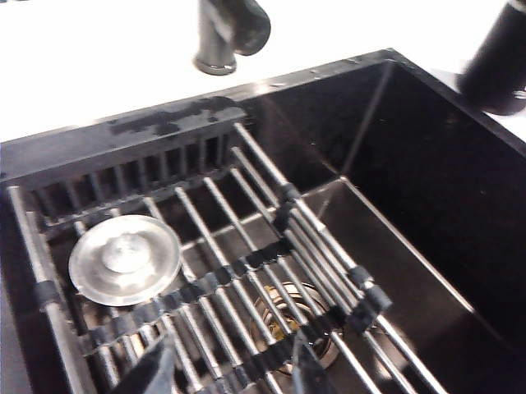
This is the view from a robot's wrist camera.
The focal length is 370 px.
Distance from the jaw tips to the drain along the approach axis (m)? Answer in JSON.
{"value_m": 0.234}

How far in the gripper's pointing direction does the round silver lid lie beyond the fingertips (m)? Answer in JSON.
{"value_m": 0.172}

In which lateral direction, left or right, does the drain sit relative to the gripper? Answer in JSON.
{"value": "right"}

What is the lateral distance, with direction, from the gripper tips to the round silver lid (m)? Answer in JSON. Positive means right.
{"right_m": -0.108}

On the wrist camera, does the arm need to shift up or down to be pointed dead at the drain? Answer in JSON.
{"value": "down"}

